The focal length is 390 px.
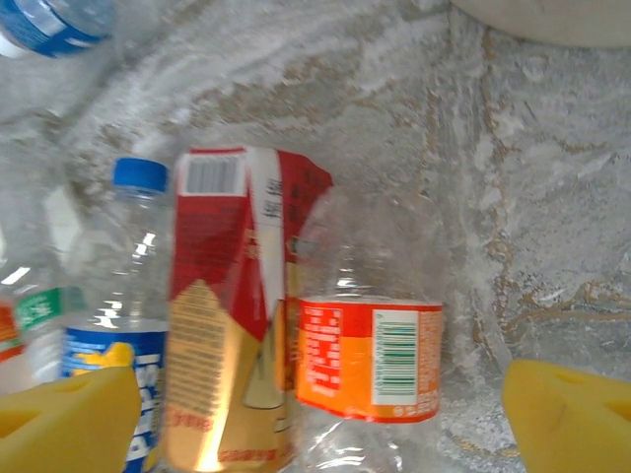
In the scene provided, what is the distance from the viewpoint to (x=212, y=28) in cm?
26.1

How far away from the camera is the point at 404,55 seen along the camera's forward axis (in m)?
0.203

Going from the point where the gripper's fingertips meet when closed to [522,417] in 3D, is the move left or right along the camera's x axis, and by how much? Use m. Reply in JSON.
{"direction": "right", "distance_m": 0.045}

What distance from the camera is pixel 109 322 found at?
0.199 meters

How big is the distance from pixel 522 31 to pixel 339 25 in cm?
9.7

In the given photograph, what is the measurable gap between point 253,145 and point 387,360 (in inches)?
6.09

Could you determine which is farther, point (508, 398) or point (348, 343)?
point (348, 343)

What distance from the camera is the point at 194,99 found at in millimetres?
260

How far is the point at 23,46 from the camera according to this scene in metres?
0.293

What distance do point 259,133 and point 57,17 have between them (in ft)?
0.554

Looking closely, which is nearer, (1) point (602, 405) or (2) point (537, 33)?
(1) point (602, 405)

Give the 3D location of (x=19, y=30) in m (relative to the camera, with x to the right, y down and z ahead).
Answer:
(-0.209, -0.146, 0.269)

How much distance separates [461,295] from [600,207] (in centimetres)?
6.8

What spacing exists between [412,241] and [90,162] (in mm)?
255

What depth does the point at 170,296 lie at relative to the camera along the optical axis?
0.550 ft

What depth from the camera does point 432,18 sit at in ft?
0.652

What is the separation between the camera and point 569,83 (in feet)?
0.557

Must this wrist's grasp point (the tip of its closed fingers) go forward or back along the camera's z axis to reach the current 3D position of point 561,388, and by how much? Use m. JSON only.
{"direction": "back", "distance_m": 0.019}

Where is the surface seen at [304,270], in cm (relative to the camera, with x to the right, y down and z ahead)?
(-0.5, 1.4, 15.6)

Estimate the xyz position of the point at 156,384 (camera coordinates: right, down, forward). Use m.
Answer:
(-0.087, 0.080, 0.207)

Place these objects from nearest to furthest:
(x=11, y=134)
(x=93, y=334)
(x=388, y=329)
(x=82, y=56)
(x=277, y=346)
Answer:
(x=388, y=329), (x=277, y=346), (x=93, y=334), (x=82, y=56), (x=11, y=134)

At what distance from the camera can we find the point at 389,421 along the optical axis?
133 mm

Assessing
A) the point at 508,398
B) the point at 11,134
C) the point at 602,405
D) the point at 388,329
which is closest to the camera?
the point at 602,405

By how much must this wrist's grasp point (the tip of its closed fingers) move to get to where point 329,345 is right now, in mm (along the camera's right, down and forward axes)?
(4, 5, 49)

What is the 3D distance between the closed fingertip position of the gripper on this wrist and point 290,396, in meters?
0.078

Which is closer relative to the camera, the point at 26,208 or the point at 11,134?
the point at 26,208

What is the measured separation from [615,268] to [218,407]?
0.170 metres
